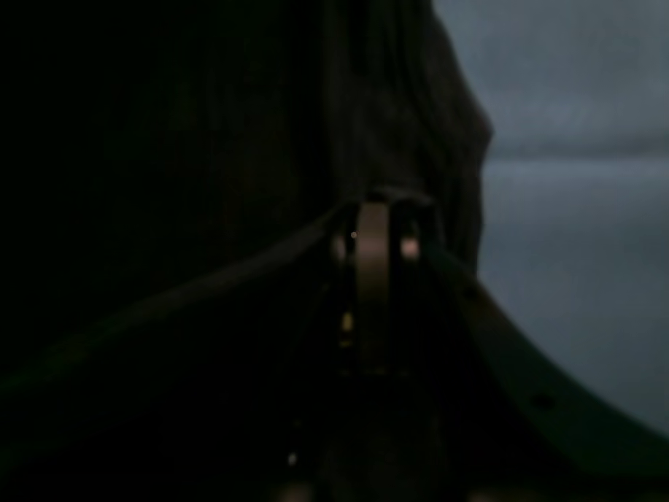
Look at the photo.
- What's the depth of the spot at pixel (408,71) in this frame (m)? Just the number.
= 0.163
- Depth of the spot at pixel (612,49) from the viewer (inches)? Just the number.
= 6.7
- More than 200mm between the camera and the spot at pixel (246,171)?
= No
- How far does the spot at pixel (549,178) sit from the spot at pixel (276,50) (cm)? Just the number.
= 13.1
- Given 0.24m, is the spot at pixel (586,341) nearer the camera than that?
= Yes
